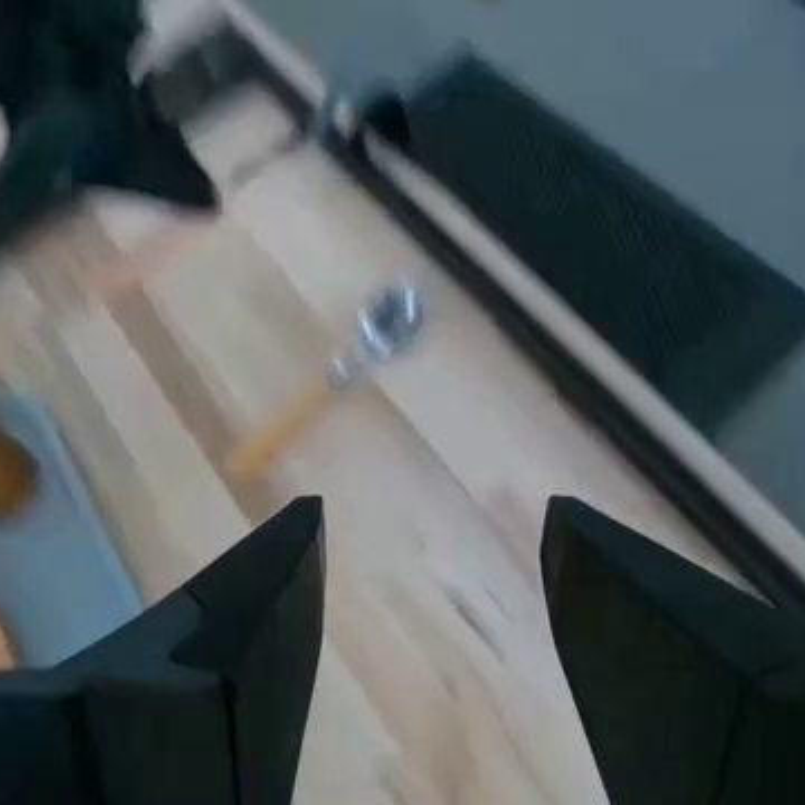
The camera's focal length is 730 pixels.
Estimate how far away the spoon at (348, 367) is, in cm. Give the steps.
True size ≈ 18.3 cm
Opposite edges: (248, 478), (418, 291)
Apparent size = √((418 − 248)² + (478 − 291)²) = 253 px
Depth = focal length × true size / apparent size = 730 × 18.3 / 253 = 52.8 cm
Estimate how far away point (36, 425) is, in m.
0.557
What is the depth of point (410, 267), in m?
0.568
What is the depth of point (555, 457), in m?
0.490
